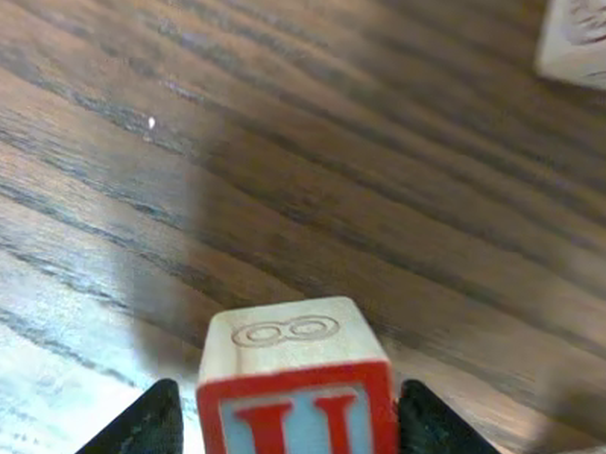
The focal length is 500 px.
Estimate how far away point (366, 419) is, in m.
0.076
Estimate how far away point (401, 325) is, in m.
0.106
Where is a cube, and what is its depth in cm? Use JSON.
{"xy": [298, 421], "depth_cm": 7.5}
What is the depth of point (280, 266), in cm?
10.2
